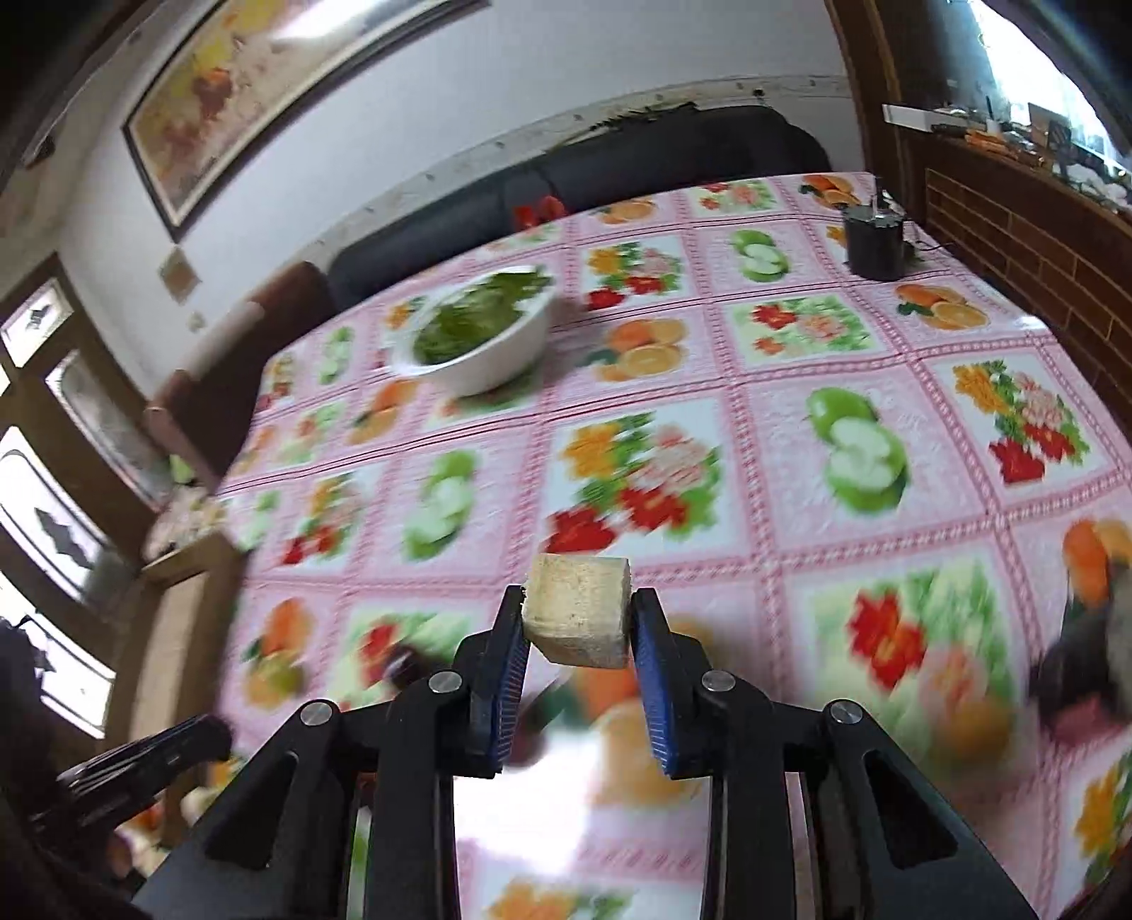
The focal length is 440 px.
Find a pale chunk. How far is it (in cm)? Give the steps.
Position in the image: (575, 608)
Endpoints: (523, 608), (627, 613)
Apparent size = √((627 − 523)² + (613 − 608)²) = 104 px
Actual size ≈ 2.7 cm
Distance = focal length × actual size / apparent size = 440 × 2.7 / 104 = 11.4 cm
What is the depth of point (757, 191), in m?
0.37
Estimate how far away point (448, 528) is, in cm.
25.7
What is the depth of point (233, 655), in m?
0.25
